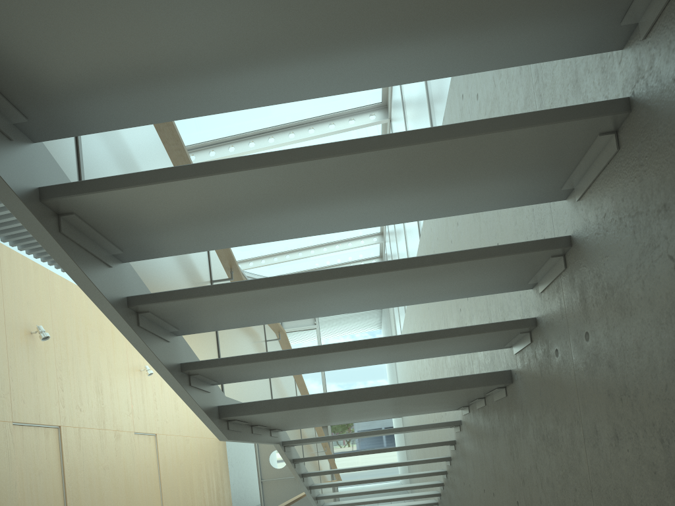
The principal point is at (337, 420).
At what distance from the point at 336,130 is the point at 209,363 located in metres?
6.95

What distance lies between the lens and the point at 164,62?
1242mm

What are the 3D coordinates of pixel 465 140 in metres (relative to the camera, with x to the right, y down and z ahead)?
(0.32, -0.71, 1.41)

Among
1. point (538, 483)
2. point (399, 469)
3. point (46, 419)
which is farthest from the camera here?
point (399, 469)

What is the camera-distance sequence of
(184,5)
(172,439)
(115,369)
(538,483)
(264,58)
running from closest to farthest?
(184,5), (264,58), (538,483), (115,369), (172,439)

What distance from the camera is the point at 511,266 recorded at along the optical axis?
198 cm

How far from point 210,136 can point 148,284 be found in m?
6.88

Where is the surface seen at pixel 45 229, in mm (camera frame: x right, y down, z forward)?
(-772, -506, 1483)

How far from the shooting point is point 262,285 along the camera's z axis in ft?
6.26

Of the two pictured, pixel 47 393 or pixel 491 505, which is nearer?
pixel 491 505

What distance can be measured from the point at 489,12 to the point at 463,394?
209 cm

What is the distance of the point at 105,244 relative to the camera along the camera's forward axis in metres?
1.76

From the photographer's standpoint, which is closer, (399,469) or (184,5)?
(184,5)

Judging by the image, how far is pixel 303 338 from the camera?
14.9m

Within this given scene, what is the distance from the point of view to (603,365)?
1708 millimetres

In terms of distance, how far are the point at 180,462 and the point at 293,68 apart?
1062 cm

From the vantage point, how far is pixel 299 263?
14.3m

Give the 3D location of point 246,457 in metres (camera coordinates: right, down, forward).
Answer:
(-2.41, 0.98, 14.86)

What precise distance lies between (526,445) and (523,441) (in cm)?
5

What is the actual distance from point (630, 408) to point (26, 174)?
1717mm

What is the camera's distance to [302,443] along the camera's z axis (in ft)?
15.6

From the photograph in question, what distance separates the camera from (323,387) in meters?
14.8
